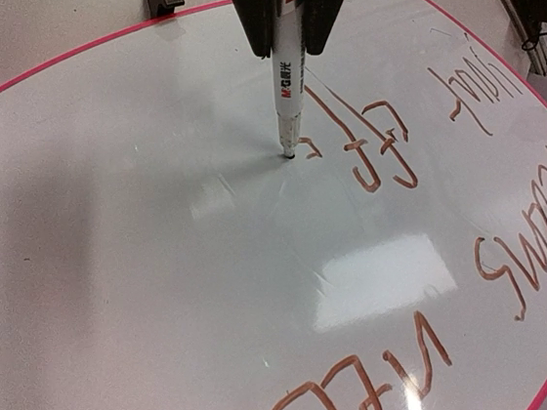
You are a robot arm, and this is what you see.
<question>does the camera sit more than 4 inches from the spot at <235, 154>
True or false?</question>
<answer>True.</answer>
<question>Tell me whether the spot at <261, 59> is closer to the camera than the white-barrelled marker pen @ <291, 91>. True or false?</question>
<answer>False.</answer>
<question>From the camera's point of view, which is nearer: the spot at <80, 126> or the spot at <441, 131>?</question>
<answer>The spot at <80, 126>.</answer>
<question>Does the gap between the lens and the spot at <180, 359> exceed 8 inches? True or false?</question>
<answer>False.</answer>
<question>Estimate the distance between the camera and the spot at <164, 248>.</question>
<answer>4.8 inches.</answer>
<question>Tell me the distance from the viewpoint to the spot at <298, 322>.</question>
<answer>4.5 inches.</answer>
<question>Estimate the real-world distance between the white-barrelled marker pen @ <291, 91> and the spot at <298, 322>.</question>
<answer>3.1 inches.</answer>
